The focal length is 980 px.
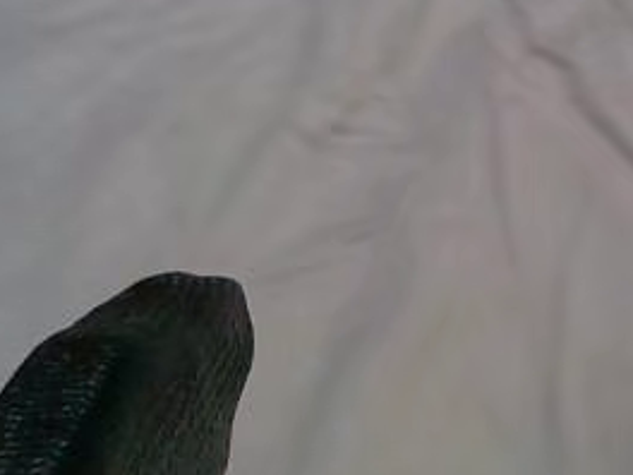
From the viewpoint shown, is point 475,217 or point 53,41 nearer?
point 475,217

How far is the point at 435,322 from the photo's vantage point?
0.34 meters

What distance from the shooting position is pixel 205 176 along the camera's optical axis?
43.1 centimetres

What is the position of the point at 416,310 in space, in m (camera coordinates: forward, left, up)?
(0.348, -0.036, -0.026)

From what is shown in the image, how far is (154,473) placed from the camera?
7.9 cm

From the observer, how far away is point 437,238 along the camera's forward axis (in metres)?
0.37

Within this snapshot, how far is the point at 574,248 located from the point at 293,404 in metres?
0.11

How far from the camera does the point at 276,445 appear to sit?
33.1cm

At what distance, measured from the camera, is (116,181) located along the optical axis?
0.45 m

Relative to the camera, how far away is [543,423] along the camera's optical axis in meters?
0.30

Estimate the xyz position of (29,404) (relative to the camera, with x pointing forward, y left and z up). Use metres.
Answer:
(0.076, 0.021, -0.012)

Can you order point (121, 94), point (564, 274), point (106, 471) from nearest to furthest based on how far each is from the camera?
point (106, 471) → point (564, 274) → point (121, 94)

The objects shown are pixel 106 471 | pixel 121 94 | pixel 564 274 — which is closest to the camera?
pixel 106 471

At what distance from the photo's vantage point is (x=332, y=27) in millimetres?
469

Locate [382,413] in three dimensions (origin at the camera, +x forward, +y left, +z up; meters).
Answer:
(0.326, -0.022, -0.059)

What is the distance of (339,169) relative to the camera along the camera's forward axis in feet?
1.33

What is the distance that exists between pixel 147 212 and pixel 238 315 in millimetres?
327

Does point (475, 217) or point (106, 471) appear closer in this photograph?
point (106, 471)

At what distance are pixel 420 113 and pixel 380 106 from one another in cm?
2.1

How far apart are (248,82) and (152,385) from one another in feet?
1.29

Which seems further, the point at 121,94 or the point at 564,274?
the point at 121,94

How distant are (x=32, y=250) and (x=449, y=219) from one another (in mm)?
183
